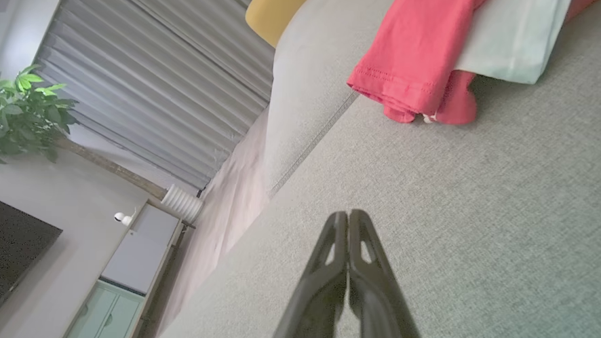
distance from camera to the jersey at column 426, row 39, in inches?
8.7 inches
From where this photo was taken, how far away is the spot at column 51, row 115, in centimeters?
306.1 centimeters
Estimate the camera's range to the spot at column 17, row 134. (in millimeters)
3012 millimeters
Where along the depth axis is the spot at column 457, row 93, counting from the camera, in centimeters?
19.8 centimeters
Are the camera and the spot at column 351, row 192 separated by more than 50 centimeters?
no
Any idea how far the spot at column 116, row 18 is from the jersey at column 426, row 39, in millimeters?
4007 millimeters
